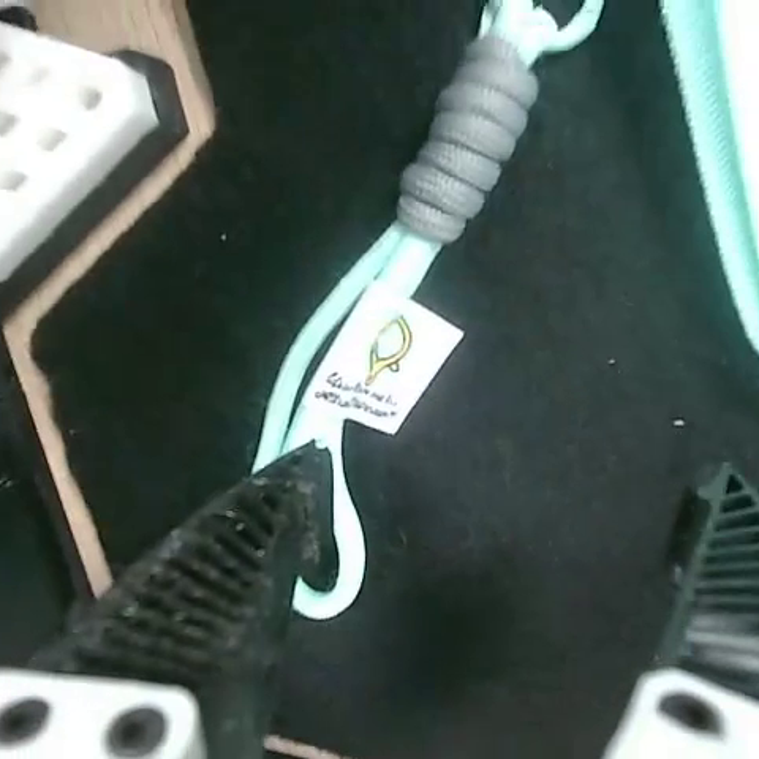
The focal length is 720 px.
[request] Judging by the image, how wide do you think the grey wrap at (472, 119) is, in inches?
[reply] 0.7 in
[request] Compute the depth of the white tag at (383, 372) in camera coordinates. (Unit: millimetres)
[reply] The depth is 159 mm.
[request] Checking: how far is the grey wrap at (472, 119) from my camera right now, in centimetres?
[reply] Approximately 14.0 cm.
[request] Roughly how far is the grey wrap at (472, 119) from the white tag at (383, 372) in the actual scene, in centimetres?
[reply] 5.6 cm
